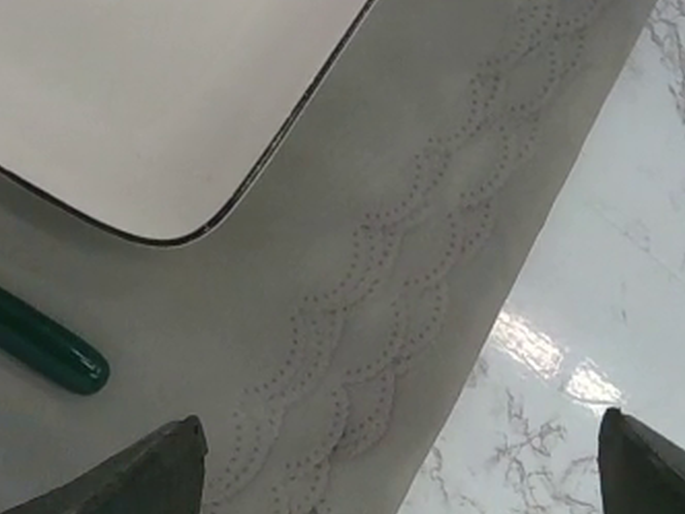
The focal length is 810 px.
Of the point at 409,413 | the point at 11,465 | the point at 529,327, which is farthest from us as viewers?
the point at 529,327

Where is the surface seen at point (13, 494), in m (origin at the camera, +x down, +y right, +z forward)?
(0.071, -0.098, 0.242)

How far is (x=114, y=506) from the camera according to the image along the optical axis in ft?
0.342

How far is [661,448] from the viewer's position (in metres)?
0.117

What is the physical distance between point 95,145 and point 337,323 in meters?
0.092

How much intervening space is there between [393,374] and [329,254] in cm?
4.5

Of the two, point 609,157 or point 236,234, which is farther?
point 609,157

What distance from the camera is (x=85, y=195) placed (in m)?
0.231

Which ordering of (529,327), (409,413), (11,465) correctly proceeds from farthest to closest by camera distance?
(529,327), (409,413), (11,465)

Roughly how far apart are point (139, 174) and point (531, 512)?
18.3 centimetres

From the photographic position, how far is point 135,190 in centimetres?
23.9

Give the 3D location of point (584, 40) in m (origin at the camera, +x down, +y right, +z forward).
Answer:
(-0.079, 0.089, 0.297)

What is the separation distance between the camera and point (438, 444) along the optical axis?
11.26 inches

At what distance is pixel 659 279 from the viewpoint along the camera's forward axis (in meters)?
0.311

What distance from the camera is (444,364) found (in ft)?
0.898

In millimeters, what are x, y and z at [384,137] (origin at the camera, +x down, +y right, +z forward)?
(-40, 15, 279)

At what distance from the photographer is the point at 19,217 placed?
0.822 feet

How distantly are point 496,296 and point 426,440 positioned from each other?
5.6 centimetres

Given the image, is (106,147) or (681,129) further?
(681,129)

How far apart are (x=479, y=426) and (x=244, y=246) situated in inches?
4.21

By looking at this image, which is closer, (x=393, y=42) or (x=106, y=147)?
(x=106, y=147)

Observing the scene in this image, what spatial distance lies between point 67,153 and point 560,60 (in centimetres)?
17.1

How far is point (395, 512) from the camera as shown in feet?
0.847
